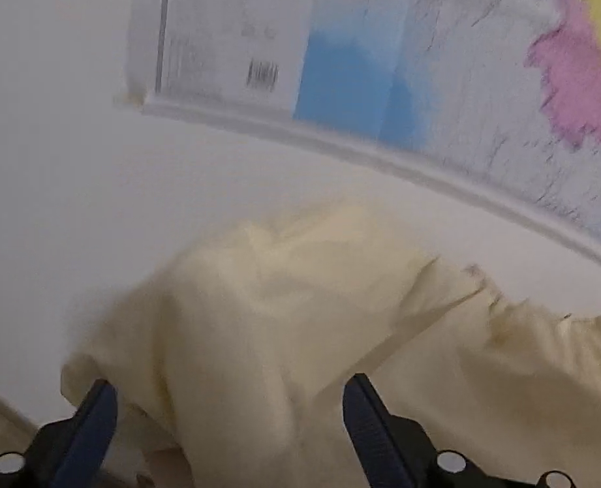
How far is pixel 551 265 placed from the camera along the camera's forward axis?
316 millimetres

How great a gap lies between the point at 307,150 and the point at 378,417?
0.916 ft

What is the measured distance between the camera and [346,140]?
32.9 cm

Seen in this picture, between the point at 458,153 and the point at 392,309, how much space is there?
0.476 ft

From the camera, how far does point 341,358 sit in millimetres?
207

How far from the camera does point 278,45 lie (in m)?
0.31

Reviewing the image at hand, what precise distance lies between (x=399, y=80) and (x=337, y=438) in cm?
26.4

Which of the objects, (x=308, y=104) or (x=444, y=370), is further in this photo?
(x=308, y=104)

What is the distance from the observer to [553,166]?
0.29 metres

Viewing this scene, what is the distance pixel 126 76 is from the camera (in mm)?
350

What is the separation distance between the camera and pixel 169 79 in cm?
34.3

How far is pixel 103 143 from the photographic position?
1.271ft

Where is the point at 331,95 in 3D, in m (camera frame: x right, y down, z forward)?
(0.029, -0.123, 0.317)

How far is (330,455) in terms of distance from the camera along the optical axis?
0.15 m

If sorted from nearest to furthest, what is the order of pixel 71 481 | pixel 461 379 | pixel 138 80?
pixel 71 481 < pixel 461 379 < pixel 138 80

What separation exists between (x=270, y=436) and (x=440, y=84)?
0.28 metres

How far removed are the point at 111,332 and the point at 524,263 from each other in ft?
1.10

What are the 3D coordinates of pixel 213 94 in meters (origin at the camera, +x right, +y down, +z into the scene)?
(-0.074, -0.137, 0.341)

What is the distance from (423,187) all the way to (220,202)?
191mm

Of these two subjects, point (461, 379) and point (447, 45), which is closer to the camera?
point (461, 379)

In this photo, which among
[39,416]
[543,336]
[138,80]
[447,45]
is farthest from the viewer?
[39,416]

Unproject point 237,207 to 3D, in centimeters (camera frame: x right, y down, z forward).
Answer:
(-5.9, -3.6, 37.9)

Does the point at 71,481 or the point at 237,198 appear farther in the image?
the point at 237,198
